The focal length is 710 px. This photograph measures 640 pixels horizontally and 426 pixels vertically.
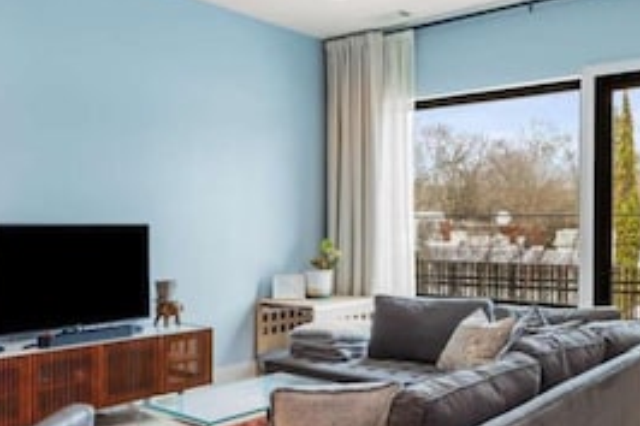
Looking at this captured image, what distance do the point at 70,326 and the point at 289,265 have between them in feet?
7.33

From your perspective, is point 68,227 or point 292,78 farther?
point 292,78

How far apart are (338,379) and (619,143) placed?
2.62 metres

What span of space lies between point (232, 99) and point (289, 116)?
0.68 meters

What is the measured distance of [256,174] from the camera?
18.7 feet

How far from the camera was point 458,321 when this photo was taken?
170 inches

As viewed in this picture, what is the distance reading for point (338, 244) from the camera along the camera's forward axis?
6.23 m

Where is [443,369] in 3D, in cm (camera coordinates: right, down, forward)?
(67, 86, 390)

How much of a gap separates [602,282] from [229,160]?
2853 mm

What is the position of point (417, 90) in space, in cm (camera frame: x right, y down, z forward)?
(80, -101, 600)

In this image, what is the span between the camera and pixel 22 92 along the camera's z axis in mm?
4160

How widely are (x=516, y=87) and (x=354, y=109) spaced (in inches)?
53.4

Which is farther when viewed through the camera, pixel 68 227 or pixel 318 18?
pixel 318 18

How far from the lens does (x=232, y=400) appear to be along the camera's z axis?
3.39 meters

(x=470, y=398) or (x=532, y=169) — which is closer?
(x=470, y=398)

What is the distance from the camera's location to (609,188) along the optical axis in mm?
5104

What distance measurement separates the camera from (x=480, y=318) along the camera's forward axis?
4.07m

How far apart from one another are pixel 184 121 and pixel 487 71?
236 cm

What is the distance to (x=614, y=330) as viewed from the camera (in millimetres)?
3079

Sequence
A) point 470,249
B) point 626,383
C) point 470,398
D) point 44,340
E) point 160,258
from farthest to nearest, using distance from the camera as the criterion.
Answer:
1. point 470,249
2. point 160,258
3. point 44,340
4. point 626,383
5. point 470,398

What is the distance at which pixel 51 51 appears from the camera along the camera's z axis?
4.31m

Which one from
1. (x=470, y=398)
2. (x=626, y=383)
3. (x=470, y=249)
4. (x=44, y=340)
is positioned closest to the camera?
(x=470, y=398)

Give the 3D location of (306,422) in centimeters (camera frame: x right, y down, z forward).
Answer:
(-4, 58, 197)
